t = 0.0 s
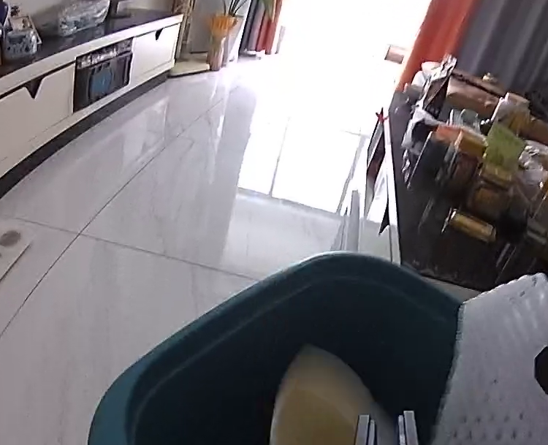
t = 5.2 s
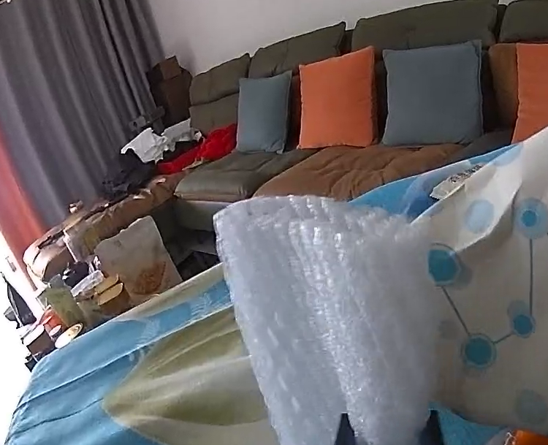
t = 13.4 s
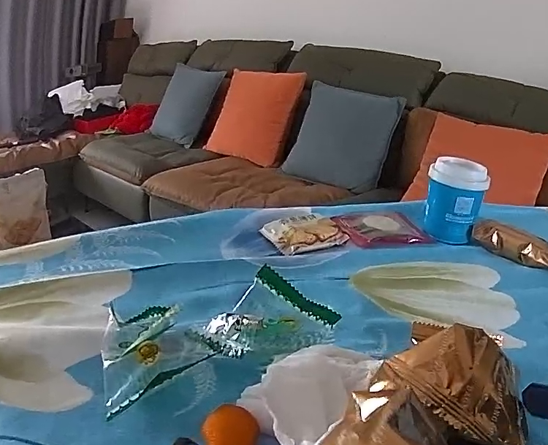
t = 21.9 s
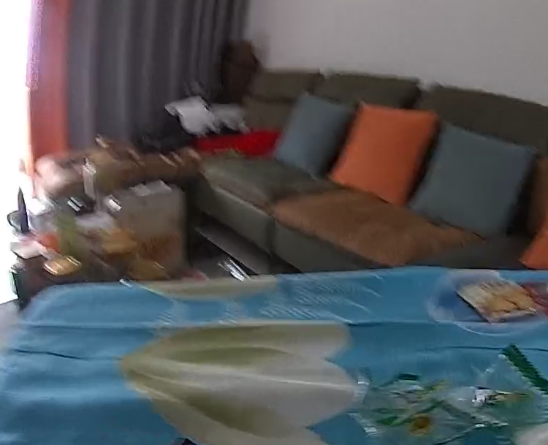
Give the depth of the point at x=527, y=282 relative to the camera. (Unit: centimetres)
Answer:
About 40 cm.
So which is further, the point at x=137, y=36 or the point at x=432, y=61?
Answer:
The point at x=137, y=36.
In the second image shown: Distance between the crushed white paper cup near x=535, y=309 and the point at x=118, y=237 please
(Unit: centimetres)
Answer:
About 107 cm.
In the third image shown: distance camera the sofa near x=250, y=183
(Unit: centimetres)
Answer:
About 164 cm.
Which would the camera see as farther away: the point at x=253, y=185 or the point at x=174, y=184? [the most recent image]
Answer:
The point at x=174, y=184.
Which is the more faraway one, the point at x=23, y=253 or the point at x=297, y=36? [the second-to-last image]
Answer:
The point at x=297, y=36.
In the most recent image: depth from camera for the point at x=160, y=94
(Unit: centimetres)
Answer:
About 373 cm.
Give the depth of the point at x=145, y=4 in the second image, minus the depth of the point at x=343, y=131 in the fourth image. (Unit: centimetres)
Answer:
146 cm.
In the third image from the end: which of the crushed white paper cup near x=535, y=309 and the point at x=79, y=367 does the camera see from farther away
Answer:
The point at x=79, y=367.
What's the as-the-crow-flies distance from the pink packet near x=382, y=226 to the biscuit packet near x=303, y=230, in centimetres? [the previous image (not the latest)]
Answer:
About 8 cm.
